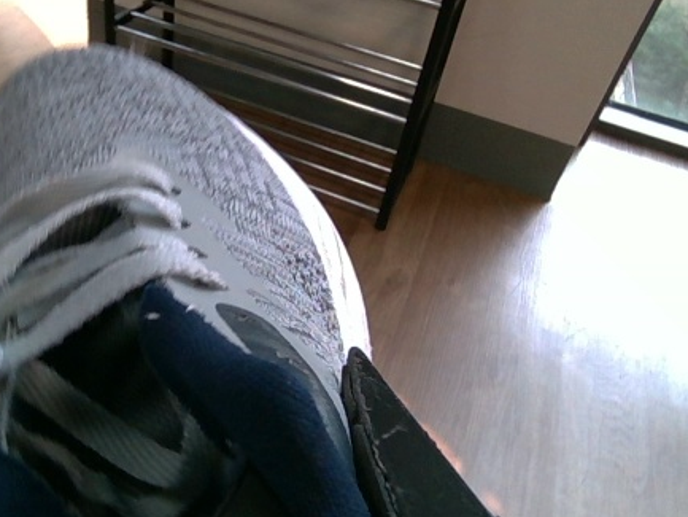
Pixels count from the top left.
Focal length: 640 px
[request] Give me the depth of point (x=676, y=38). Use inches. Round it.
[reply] 52 in.
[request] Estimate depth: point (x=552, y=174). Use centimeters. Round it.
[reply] Its depth is about 116 cm.
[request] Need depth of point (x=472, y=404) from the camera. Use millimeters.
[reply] It's about 798 mm away.
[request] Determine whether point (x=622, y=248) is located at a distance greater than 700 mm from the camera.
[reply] yes
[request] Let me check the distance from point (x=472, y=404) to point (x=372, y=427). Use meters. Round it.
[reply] I'd say 0.75 m.
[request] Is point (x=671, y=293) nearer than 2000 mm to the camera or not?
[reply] yes
